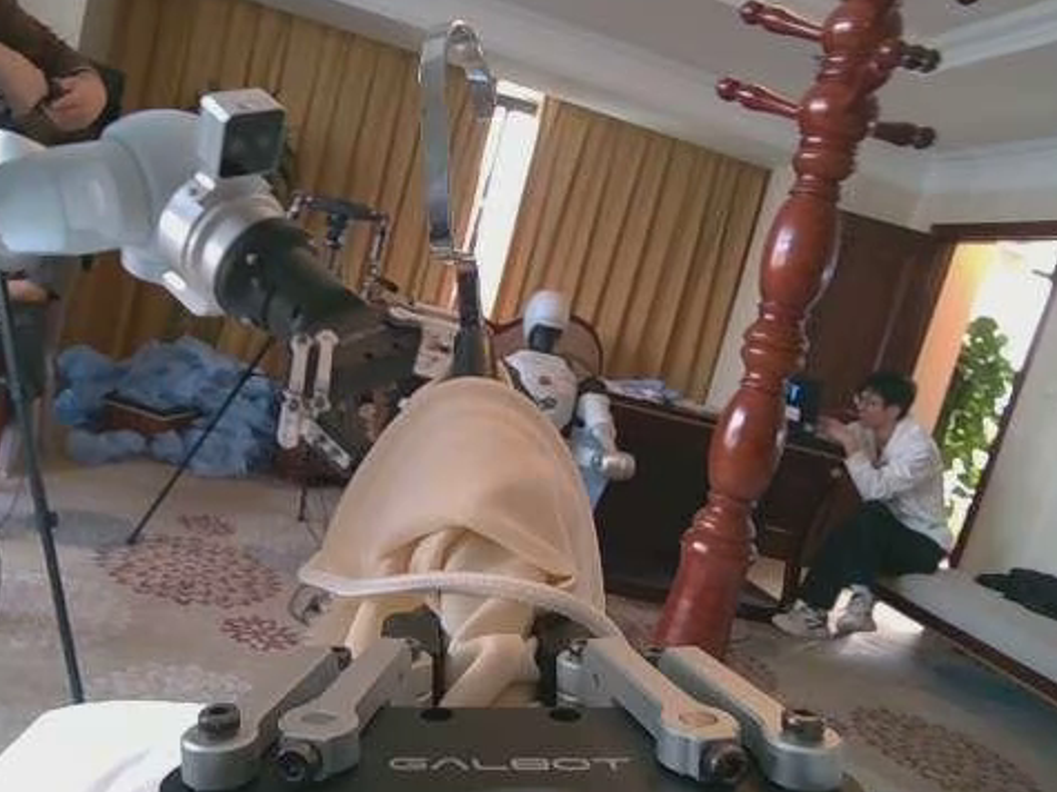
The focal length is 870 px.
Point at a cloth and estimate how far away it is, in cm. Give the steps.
Position in the image: (900, 474)
Opposite edges: (858, 492), (942, 481)
Apparent size = √((942 − 858)² + (492 − 481)²) = 85 px
Physical size ≈ 37.2 cm
Depth = focal length × physical size / apparent size = 870 × 37.2 / 85 = 380.8 cm
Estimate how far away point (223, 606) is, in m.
2.451
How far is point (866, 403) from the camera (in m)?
3.741
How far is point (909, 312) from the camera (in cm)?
495.2
